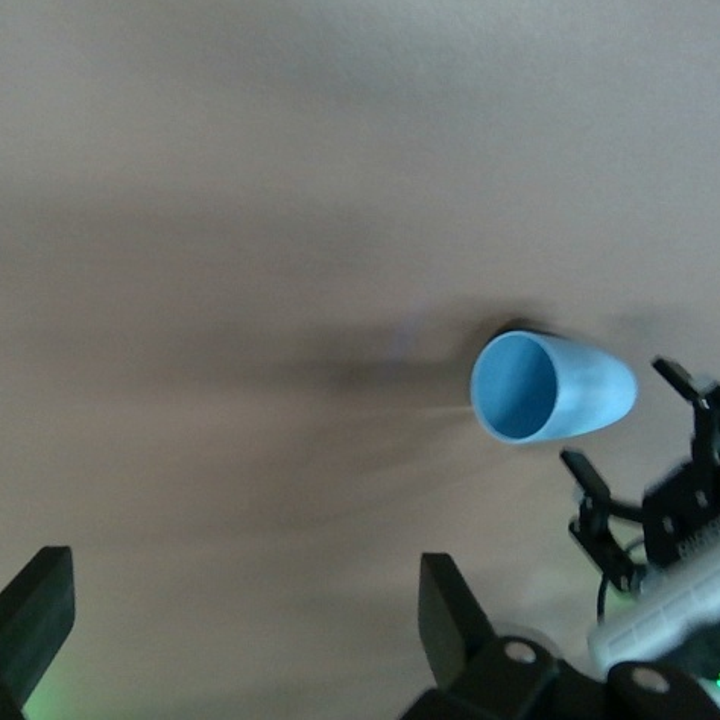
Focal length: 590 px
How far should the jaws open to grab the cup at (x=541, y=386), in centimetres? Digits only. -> 6.7
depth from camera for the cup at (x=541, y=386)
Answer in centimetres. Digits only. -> 41.9
